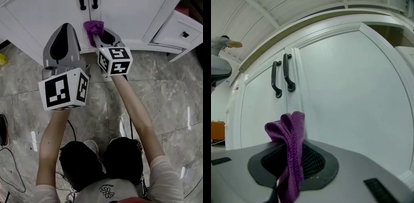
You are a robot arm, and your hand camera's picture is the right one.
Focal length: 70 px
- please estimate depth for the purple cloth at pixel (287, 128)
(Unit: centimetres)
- 8.6 centimetres or so.
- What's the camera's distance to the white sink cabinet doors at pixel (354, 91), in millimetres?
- 114 millimetres or so.
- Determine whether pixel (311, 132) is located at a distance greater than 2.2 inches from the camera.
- yes
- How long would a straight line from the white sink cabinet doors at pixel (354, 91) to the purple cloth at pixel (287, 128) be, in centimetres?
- 11.9 centimetres or so.
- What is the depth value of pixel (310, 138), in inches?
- 4.2 inches.
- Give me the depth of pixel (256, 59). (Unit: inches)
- 10.1 inches from the camera.
